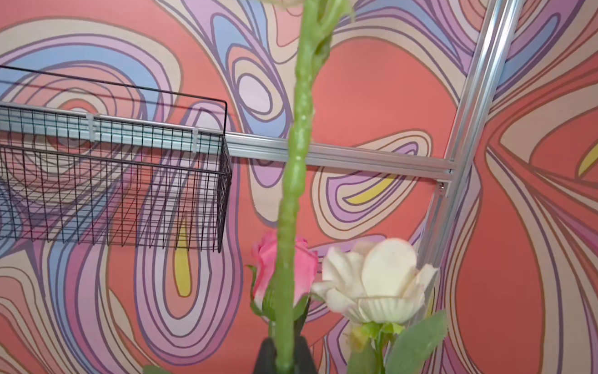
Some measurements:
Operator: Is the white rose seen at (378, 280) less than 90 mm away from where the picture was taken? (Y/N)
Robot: N
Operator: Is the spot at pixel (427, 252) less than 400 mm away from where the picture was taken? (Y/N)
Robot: N
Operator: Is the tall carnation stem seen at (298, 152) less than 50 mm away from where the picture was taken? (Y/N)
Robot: N
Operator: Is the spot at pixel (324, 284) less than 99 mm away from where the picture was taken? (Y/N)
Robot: N
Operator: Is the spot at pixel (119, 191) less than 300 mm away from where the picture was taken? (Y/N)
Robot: N
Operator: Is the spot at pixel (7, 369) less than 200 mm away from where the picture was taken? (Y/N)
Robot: N
